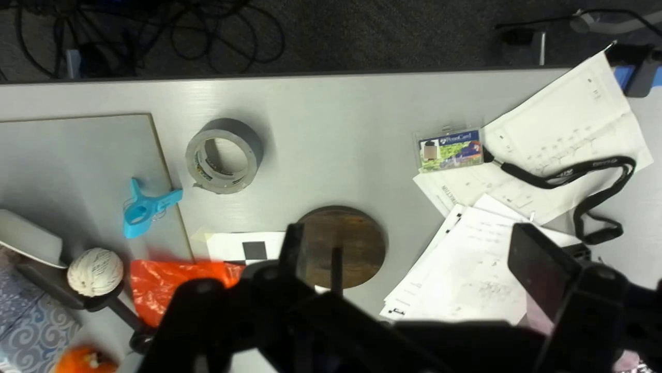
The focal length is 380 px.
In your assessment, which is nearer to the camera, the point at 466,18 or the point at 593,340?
the point at 593,340

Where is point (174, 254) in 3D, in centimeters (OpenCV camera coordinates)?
(-28.0, 11.8, 67.4)

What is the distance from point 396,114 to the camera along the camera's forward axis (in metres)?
0.549

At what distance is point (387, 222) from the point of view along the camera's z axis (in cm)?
63.6

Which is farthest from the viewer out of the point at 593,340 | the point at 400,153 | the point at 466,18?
the point at 466,18

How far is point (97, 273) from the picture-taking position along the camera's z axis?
24.53 inches

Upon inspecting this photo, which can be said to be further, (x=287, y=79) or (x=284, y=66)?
(x=284, y=66)

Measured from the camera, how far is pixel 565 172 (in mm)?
574

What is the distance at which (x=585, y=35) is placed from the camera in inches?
45.37

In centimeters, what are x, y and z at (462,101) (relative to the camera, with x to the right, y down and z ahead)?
(18.4, -12.2, 53.7)

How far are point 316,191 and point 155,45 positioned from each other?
0.941 m

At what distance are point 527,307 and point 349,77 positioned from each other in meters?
0.541

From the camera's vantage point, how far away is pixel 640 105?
0.535m

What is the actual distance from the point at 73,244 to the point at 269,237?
0.349 m

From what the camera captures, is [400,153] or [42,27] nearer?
[400,153]

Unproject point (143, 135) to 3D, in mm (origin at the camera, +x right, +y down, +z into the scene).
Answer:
(-287, -78, 574)

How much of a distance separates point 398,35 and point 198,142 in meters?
0.866

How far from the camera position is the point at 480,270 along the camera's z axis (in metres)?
0.671

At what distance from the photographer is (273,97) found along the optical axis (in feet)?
1.784

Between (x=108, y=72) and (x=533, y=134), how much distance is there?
1.295 m

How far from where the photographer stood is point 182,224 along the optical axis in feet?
2.124

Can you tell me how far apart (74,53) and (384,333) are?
4.688ft

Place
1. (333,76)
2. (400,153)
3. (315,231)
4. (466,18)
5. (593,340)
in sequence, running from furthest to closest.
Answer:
(466,18)
(315,231)
(400,153)
(333,76)
(593,340)
